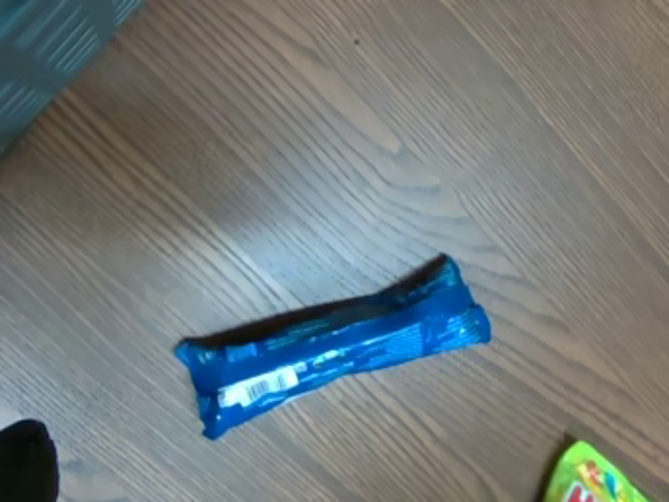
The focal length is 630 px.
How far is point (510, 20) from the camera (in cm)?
43.5
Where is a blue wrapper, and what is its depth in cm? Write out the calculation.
Location: (362, 333)
Edge pixels: (197, 390), (469, 293)
Span in the image = √((469 - 197)² + (390 - 293)²) = 289 px
True span ≈ 18.2 cm
Distance from the camera = focal length × true span / span in the image = 630 × 18.2 / 289 = 39.7 cm
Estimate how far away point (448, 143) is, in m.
0.431
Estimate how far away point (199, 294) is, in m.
0.395
